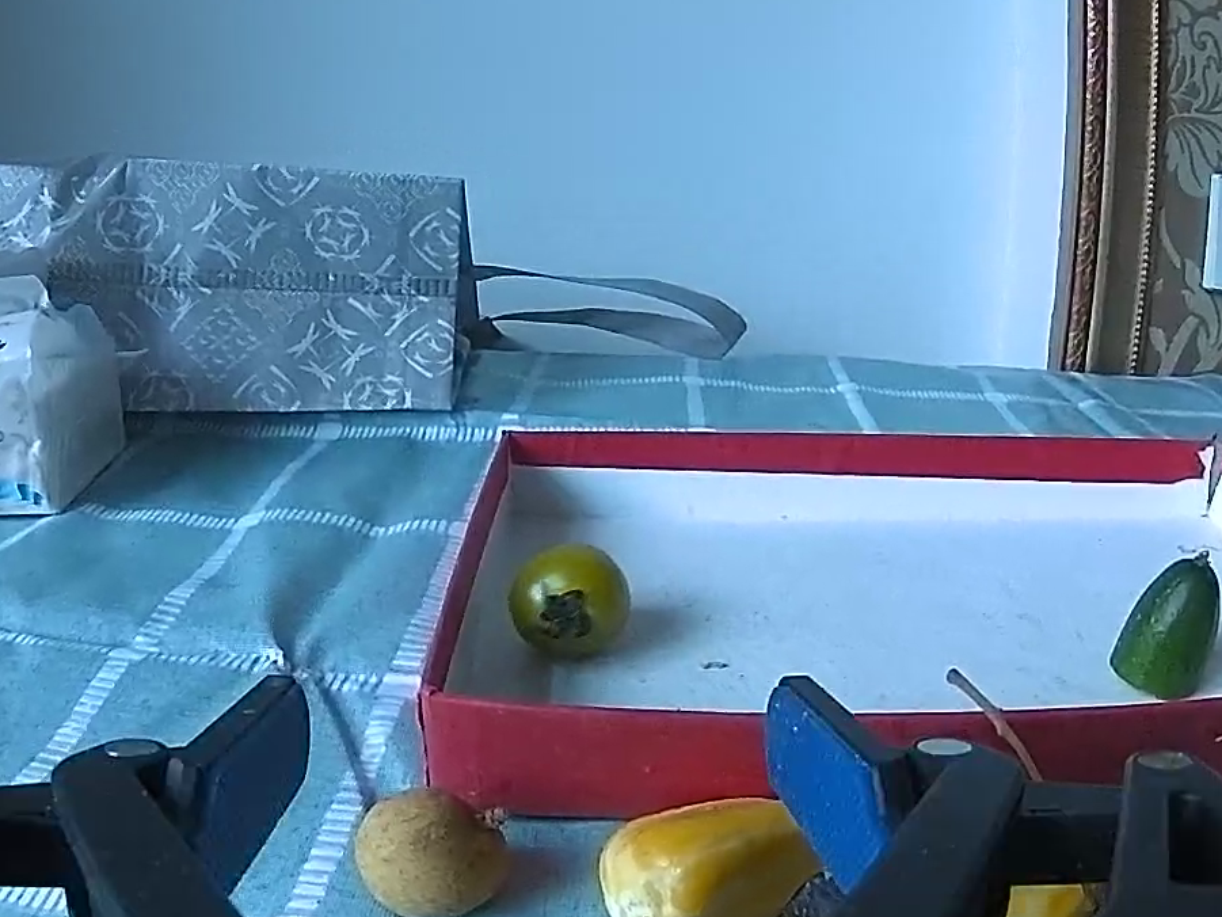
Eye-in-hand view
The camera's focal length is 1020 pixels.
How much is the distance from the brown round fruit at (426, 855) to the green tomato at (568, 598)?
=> 10 centimetres
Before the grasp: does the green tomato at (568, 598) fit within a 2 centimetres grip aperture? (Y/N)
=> N
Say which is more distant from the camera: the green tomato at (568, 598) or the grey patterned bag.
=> the grey patterned bag
